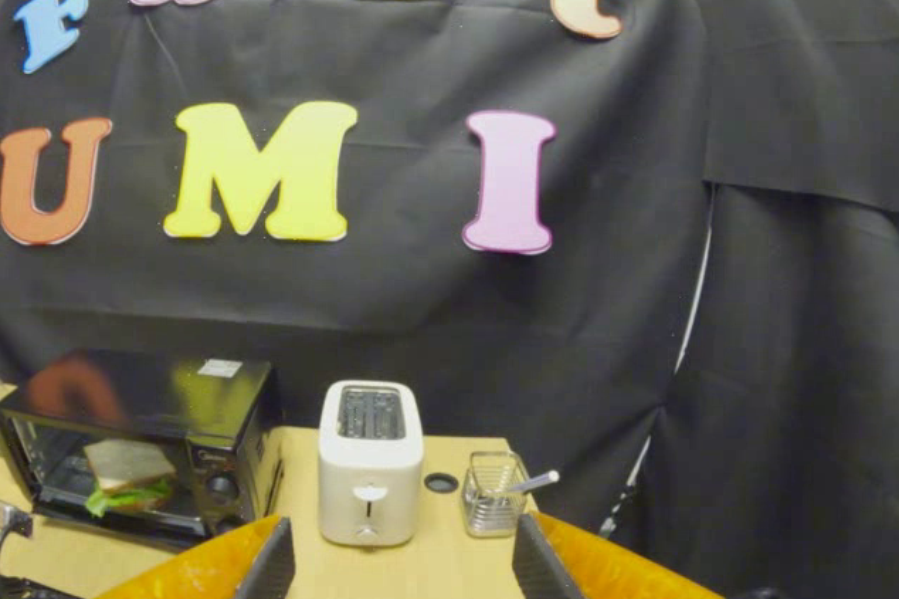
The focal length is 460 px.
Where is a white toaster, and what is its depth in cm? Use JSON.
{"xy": [366, 412], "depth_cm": 54.5}
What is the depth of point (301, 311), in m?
0.817
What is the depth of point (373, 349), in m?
0.834
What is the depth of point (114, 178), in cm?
73.1
